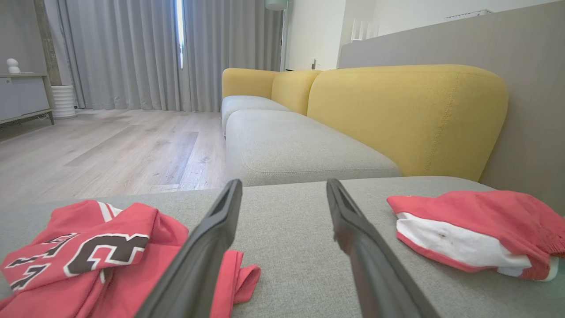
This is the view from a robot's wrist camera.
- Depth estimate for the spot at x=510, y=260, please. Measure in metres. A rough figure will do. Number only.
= 0.21
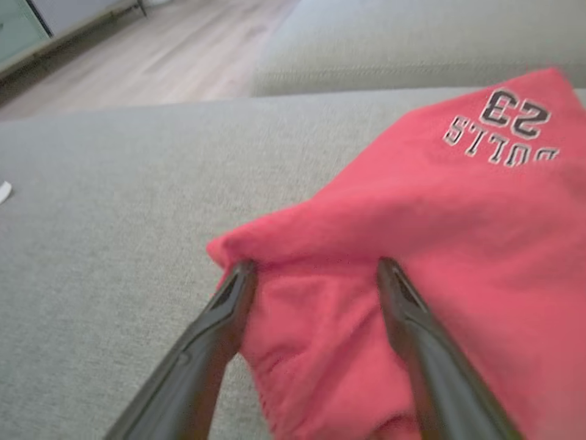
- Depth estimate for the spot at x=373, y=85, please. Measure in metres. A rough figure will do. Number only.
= 0.42
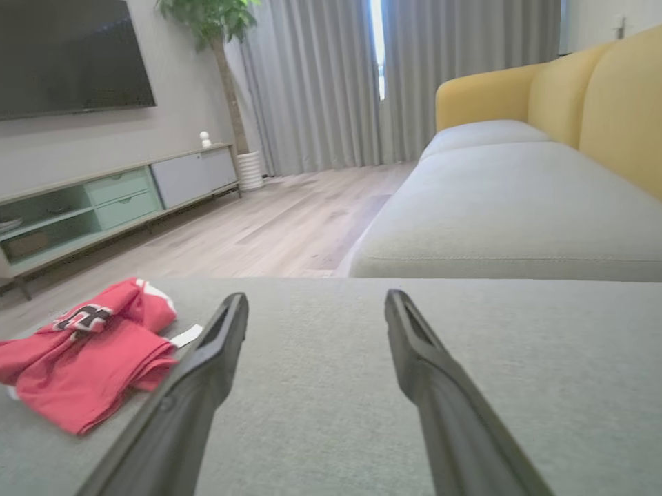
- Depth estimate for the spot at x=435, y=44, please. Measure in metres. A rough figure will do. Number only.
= 3.14
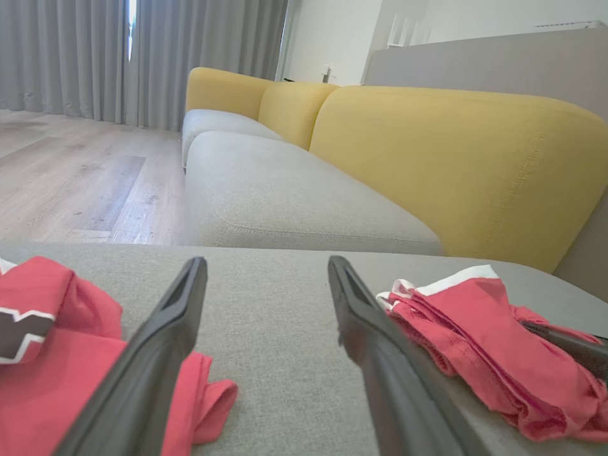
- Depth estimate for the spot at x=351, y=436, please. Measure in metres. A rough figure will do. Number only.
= 0.18
